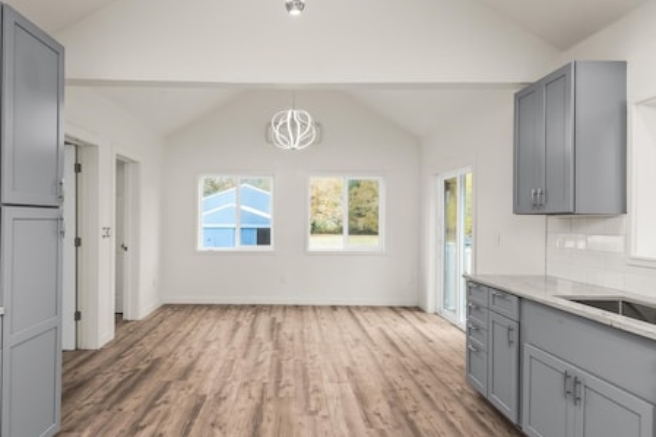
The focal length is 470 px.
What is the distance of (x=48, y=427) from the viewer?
2.56m

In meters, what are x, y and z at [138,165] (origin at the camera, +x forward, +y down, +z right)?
(6.00, -0.69, -2.51)

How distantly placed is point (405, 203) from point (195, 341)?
3.92 meters

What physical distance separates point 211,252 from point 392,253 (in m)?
2.86

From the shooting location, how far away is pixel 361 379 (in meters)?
4.05

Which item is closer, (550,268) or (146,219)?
(550,268)

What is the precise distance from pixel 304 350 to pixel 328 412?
159 cm

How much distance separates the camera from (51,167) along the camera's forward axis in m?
2.52

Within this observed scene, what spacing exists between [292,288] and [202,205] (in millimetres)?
1971

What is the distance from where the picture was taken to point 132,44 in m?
3.55

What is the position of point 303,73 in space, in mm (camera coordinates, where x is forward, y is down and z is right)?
(3674, -1133, -203)

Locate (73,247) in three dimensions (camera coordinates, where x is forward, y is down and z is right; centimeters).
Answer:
(460, 30, -261)

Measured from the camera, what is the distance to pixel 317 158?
292 inches

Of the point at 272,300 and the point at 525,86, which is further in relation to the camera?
the point at 272,300

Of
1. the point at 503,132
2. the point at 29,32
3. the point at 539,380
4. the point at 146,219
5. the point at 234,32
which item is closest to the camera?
the point at 29,32

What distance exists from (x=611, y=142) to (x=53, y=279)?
352 centimetres

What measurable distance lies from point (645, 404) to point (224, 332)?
4.37m

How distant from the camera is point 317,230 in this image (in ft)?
24.6

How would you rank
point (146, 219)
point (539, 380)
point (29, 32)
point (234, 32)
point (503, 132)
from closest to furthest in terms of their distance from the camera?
point (29, 32), point (539, 380), point (234, 32), point (503, 132), point (146, 219)

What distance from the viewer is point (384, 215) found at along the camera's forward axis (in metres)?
7.52

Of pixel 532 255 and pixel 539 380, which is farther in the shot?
pixel 532 255

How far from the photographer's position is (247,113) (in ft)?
24.0

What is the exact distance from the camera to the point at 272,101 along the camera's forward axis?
7.32 metres
